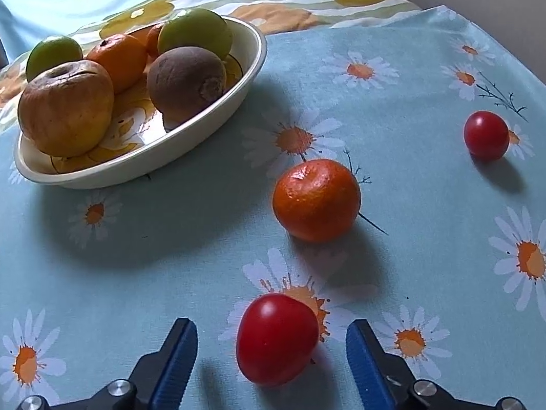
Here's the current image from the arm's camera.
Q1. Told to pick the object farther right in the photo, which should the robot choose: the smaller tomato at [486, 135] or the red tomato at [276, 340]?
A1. The smaller tomato.

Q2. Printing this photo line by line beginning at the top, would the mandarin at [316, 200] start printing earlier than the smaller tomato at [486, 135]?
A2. No.

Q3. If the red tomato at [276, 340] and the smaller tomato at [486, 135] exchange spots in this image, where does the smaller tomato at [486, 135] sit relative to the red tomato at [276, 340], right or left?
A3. Left.

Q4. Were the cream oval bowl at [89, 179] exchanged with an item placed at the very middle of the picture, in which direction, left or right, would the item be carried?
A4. Left.

